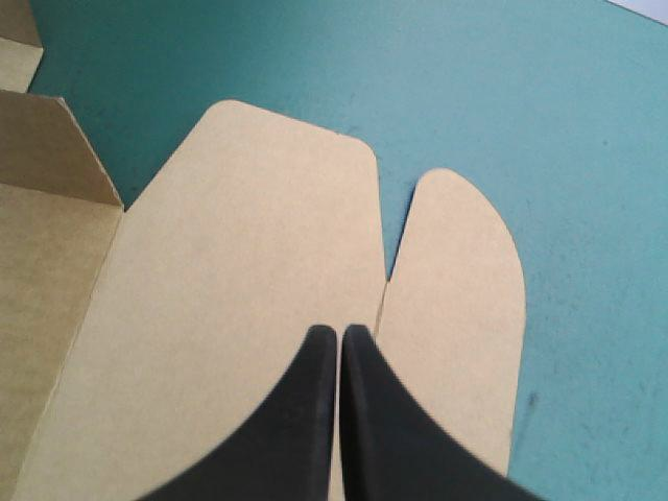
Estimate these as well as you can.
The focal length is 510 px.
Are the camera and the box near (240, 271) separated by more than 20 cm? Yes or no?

yes

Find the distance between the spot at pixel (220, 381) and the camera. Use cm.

roughly 32.9 cm

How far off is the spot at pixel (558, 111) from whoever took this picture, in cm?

roughly 41.7 cm

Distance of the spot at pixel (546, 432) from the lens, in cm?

roughly 34.5 cm

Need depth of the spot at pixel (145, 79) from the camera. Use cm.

roughly 37.9 cm

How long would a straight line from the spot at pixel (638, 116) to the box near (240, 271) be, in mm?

roughly 343 mm

